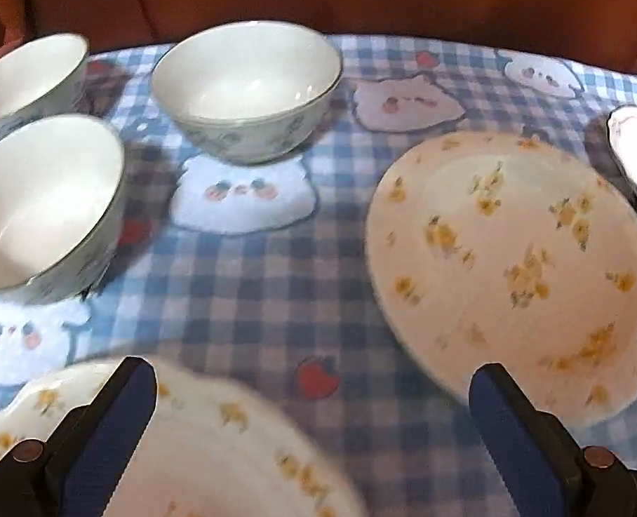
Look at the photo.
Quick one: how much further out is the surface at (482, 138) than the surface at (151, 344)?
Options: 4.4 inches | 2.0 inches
2.0 inches
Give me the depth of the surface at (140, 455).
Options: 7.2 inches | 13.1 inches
7.2 inches
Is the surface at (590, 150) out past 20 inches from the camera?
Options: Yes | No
No
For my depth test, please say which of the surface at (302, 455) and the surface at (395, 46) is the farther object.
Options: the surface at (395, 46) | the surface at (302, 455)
the surface at (395, 46)
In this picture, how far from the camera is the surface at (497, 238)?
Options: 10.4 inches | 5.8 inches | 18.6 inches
10.4 inches
